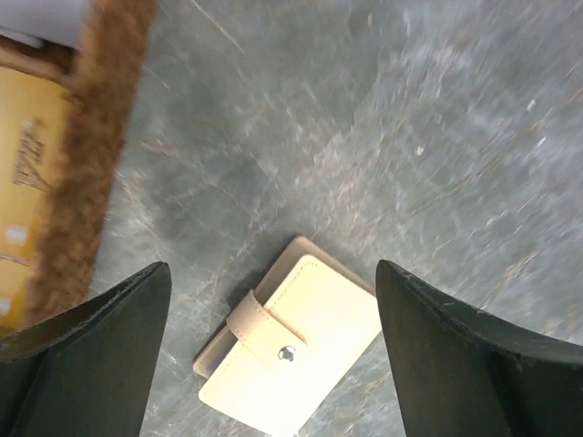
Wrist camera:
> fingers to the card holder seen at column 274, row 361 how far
3.5 in
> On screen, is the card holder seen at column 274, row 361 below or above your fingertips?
below
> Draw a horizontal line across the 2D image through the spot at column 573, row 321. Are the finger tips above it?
yes
